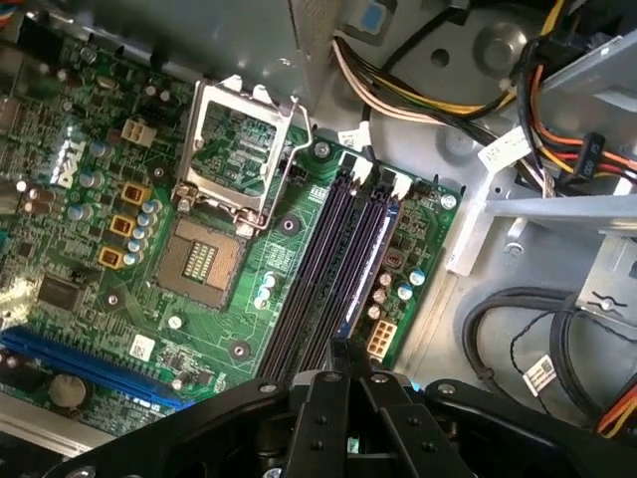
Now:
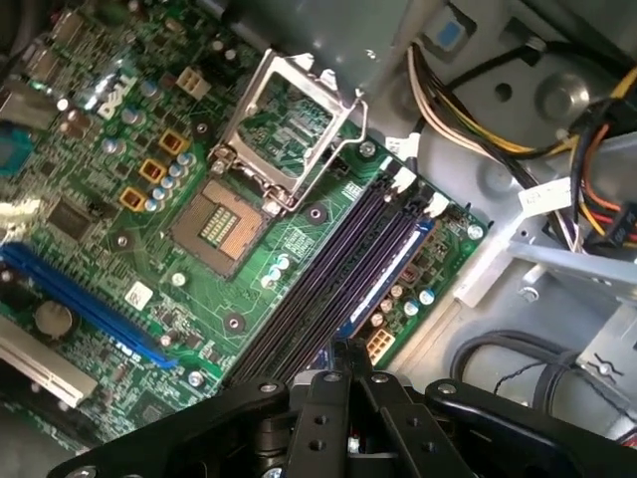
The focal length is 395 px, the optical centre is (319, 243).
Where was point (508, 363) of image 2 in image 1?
[516, 322]
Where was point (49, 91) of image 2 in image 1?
[7, 176]
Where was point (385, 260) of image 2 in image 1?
[367, 252]
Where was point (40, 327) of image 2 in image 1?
[57, 401]
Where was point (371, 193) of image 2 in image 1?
[336, 191]
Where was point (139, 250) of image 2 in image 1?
[131, 304]
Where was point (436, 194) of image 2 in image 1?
[398, 176]
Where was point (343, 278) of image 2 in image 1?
[332, 280]
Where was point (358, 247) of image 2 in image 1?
[338, 246]
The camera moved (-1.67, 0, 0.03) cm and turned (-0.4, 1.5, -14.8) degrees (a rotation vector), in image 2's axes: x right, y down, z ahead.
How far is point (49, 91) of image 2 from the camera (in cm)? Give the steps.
Same point in image 1: (7, 176)
Lens distortion: small
With the camera's turn undone = (7, 176) rotated by (0.4, -1.5, 14.8) degrees = (18, 91)
Parallax in x = 18 - 49 = -31 px
Pixels from centre = 18 - 319 = -301 px
Depth = (focal length · move right - pixels from centre · move ahead) / parallax = (395 · (-1.67) - (-301) · 0.03) / (-31) = (-659.65 - (-9.03)) / (-31) = -650.62 / (-31) = 21.0 cm
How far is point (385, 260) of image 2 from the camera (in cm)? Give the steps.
Same point in image 1: (367, 252)
Lens distortion: small
With the camera's turn undone = (367, 252) rotated by (0.4, -1.5, 14.8) degrees = (353, 260)
Parallax in x = 353 - 385 = -32 px
Pixels from centre = 353 - 319 = 34 px
Depth = (focal length · move right - pixels from centre · move ahead) / parallax = (395 · (-1.67) - 34 · 0.03) / (-32) = (-659.65 - 1.02) / (-32) = -660.67 / (-32) = 20.6 cm
